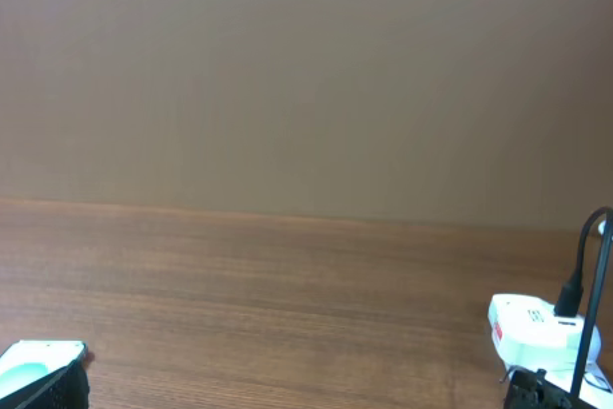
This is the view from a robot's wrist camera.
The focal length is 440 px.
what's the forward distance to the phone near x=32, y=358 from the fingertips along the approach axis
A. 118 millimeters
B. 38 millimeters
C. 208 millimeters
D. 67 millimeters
C
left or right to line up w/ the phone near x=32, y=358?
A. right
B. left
B
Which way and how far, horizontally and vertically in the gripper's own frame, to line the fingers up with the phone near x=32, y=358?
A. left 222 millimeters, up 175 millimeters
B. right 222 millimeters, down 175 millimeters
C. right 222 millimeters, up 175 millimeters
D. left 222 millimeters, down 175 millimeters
D
